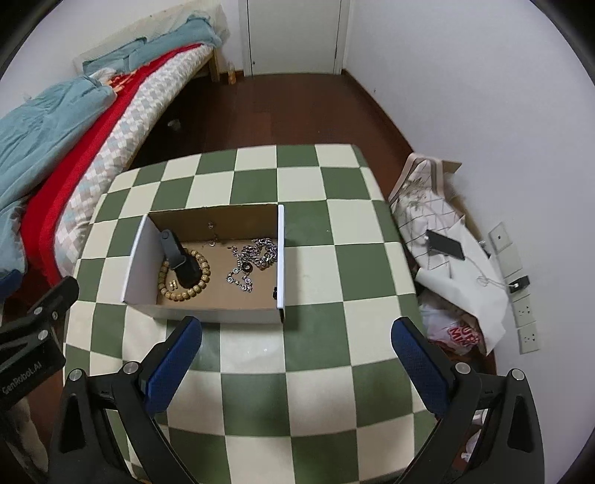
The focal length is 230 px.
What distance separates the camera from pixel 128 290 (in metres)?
0.202

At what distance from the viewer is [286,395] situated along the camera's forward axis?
8.73 inches

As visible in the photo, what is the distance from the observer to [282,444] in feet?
0.629

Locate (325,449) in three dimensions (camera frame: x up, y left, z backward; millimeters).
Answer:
(-224, -34, -189)

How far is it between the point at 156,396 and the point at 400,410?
0.888 ft

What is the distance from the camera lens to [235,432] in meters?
0.196

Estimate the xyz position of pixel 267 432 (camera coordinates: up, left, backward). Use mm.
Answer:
(-201, 31, -199)

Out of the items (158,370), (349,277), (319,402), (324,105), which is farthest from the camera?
(324,105)

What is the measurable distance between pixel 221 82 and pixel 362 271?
88.10 inches

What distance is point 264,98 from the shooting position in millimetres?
1401

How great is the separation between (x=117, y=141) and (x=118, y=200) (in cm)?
29.0

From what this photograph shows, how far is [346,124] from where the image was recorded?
1241 mm

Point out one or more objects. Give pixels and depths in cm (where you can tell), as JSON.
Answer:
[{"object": "open cardboard box", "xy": [281, 256], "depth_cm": 22.2}, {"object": "wooden bead bracelet", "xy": [198, 286]}, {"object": "phone", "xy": [444, 244], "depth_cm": 59.8}, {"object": "white door", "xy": [293, 33]}, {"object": "green-and-cream checkered table", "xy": [319, 346], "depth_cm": 25.0}]

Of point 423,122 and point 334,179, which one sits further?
point 423,122

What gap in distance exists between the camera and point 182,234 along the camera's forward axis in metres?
0.290

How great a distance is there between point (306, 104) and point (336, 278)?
1.496 meters

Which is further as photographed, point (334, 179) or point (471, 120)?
point (471, 120)

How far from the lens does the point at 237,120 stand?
1.234m
